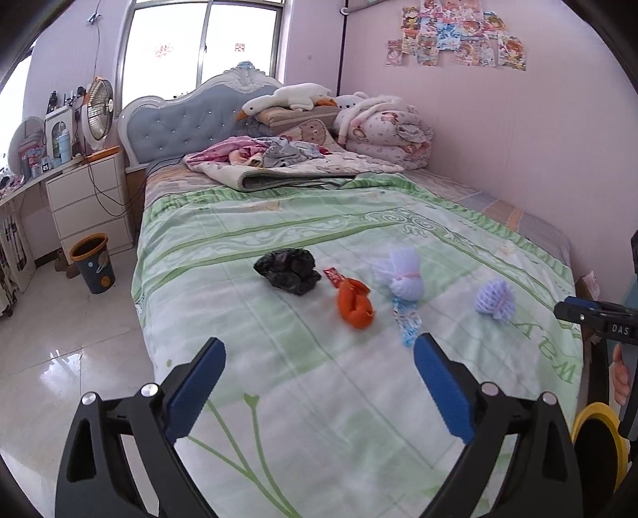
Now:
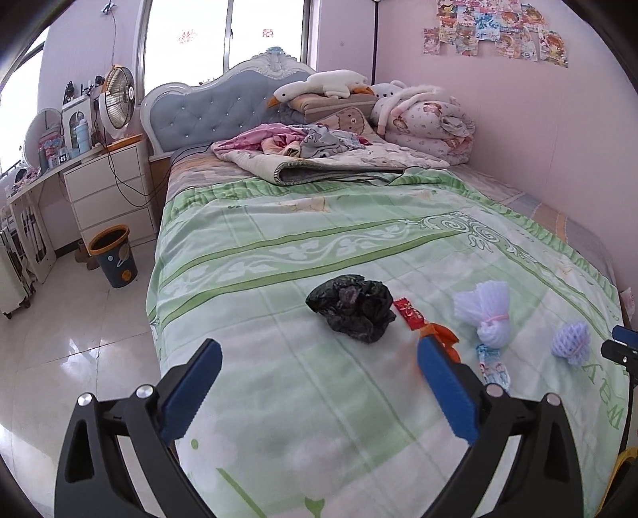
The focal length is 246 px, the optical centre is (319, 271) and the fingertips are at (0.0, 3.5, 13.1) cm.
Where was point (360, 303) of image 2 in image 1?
[289, 262]
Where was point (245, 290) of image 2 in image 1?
[211, 264]
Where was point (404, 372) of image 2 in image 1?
[327, 315]
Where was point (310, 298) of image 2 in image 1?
[256, 264]
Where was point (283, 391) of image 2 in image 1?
[234, 324]
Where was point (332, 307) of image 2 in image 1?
[271, 269]
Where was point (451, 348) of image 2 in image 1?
[363, 296]
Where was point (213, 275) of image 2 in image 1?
[187, 256]
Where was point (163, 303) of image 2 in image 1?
[147, 280]
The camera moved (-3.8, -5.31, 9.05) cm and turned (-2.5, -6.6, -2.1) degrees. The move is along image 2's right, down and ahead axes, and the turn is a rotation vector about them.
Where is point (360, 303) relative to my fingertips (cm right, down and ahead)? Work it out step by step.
Match in image 1: (289, 262)
Lens distortion: small
Without the rotation = (289, 262) rotated by (2.5, 6.6, 2.1) degrees = (318, 251)
Disparity in y = 251 − 303 = -52 px
Pixels from centre = 251 − 271 = -20 px
Depth = (focal length × move down − pixels from centre × move ahead) / disparity = (246 × (-5.31) − (-20) × 9.05) / (-52) = (-1306.26 − (-181)) / (-52) = -1125.26 / (-52) = 21.6 cm
Right of the camera = (x − centre x) × depth / focal length = (360 − 319) × 21.6 / 246 = 3.6 cm
Down from the camera = (y − centre y) × depth / focal length = (303 − 271) × 21.6 / 246 = 2.8 cm
Offset = (right, down, depth) − fingertips = (3.6, 2.8, 21.6) − (0.0, 3.5, 13.1) = (3.6, -0.7, 8.5) cm
Is that point where the fingertips would close? no
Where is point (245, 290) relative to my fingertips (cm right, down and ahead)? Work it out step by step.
Match in image 1: (211, 264)
Lens distortion: small
Without the rotation = (211, 264) rotated by (2.5, 6.6, 2.1) degrees = (244, 250)
Disparity in y = 250 − 290 = -40 px
Pixels from centre = 250 − 271 = -21 px
Depth = (focal length × move down − pixels from centre × move ahead) / disparity = (246 × (-5.31) − (-21) × 9.05) / (-40) = (-1306.26 − (-190.05)) / (-40) = -1116.21 / (-40) = 27.9 cm
Right of the camera ≈ -8.7 cm
Down from the camera ≈ 2.2 cm
Offset = (right, down, depth) − fingertips = (-8.7, 2.2, 27.9) − (0.0, 3.5, 13.1) = (-8.7, -1.3, 14.8) cm
Is that point where the fingertips would close? no
